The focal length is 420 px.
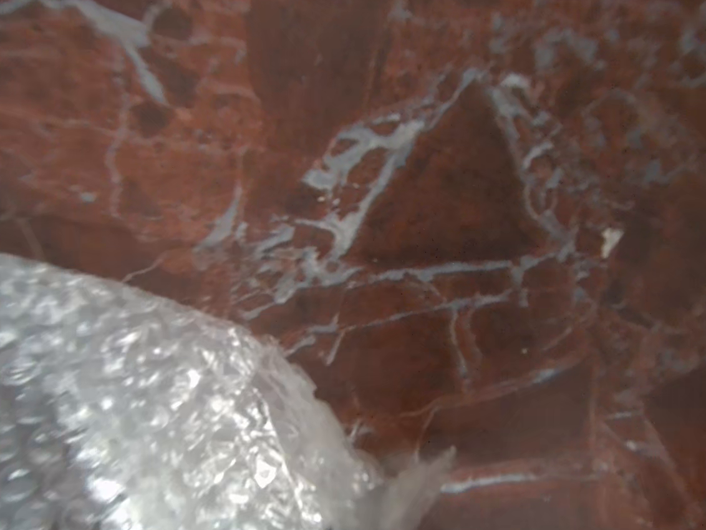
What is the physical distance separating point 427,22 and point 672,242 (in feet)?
0.240

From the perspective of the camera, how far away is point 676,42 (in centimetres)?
9.5

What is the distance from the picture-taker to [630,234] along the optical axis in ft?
0.328

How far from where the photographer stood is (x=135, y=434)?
0.375ft

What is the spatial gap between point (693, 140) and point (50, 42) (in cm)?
15.0

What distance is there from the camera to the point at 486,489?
0.109 m

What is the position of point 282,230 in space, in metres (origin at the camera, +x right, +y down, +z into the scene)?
(-0.018, -0.007, 0.106)

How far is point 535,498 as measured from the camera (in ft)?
0.357

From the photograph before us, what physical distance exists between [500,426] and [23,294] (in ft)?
0.434

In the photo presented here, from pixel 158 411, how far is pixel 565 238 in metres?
0.114

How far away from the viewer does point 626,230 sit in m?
0.100

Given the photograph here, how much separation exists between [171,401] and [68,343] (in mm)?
32

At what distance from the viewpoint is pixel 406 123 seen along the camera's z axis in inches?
3.99

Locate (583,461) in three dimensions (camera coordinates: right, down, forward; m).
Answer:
(0.060, 0.048, 0.107)

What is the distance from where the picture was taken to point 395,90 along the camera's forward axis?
10.1cm

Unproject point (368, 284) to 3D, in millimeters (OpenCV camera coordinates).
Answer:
(4, 5, 106)

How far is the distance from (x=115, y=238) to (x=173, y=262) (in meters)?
0.016

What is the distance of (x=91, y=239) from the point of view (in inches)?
4.33
